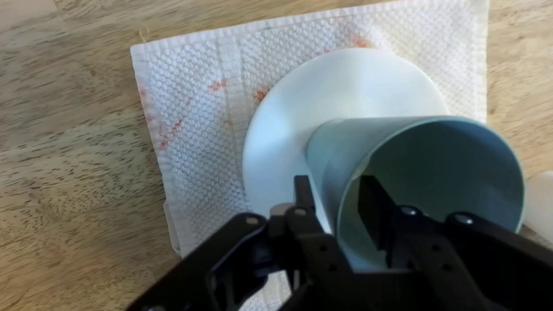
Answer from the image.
camera range to the grey-blue cup at (417, 166) - 22 centimeters
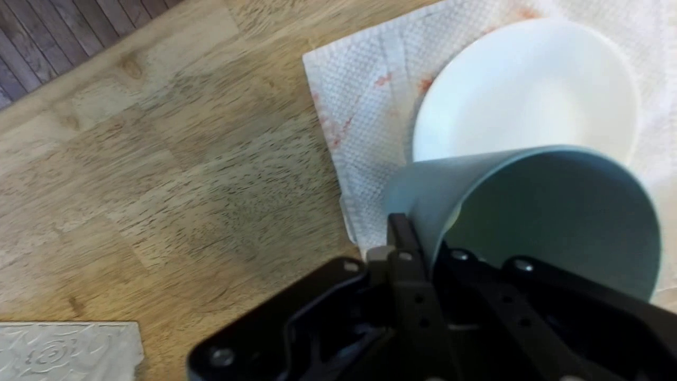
camera range to the plate at (529, 95) - 31 centimeters
